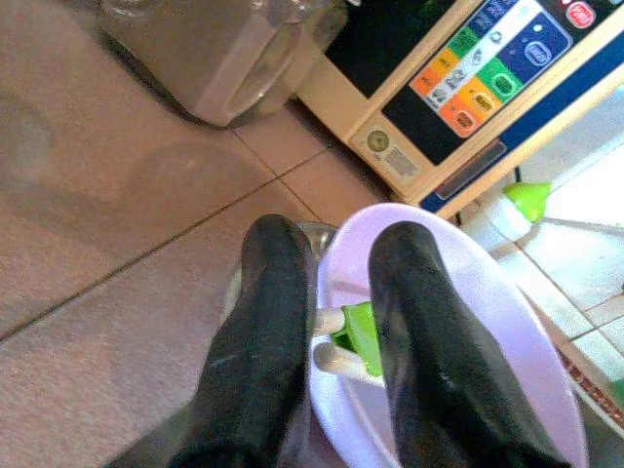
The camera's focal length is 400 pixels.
| straight-line distance the point at (x=275, y=196) to the point at (x=609, y=85) (cm) | 26.2 |
| the point at (x=473, y=271) distance from viewpoint (cm) | 23.4 |
| sensor-to-point at (x=356, y=444) distance (cm) | 13.1 |
| distance from the point at (x=356, y=444) to the point at (x=164, y=427) (cm) | 6.8 |
